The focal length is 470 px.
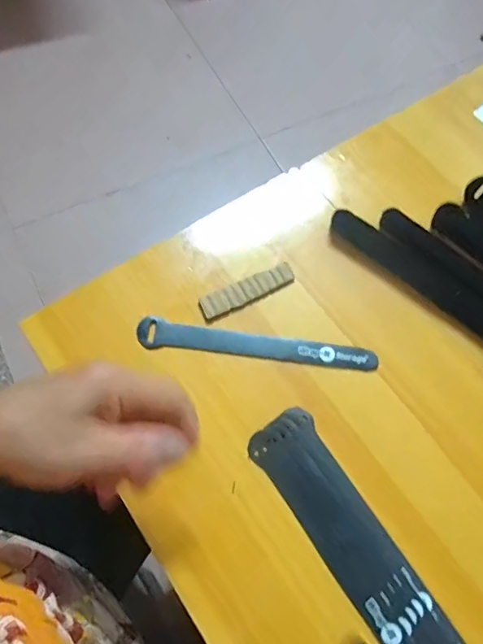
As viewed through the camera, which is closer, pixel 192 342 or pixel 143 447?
pixel 143 447

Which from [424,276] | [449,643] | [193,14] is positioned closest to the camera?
[449,643]

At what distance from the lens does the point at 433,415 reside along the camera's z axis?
1.269 ft

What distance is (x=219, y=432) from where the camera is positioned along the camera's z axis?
36.0 centimetres

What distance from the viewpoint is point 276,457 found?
35.7 cm

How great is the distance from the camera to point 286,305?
0.413 meters

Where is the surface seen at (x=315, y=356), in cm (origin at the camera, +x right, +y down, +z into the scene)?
(6.1, 2.9, 39.0)

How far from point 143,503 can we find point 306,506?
0.120 m

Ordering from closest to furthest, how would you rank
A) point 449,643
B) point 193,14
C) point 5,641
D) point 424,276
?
point 5,641
point 449,643
point 424,276
point 193,14

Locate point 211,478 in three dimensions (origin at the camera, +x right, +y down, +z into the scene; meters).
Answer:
(-0.022, 0.116, 0.346)

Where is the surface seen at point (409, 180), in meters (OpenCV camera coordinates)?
(0.169, -0.142, 0.472)

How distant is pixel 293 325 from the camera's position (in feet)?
1.349

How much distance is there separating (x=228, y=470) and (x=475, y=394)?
212 millimetres

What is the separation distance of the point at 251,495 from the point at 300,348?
0.401 feet

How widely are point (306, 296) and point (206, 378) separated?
11.6 cm

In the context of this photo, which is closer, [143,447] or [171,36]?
[143,447]

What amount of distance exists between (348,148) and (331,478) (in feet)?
1.082

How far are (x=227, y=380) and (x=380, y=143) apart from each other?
30.7cm

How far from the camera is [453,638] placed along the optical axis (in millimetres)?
315

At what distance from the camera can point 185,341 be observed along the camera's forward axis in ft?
1.288

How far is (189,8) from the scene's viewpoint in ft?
5.228

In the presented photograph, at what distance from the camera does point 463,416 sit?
382mm

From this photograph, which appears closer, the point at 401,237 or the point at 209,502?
the point at 209,502
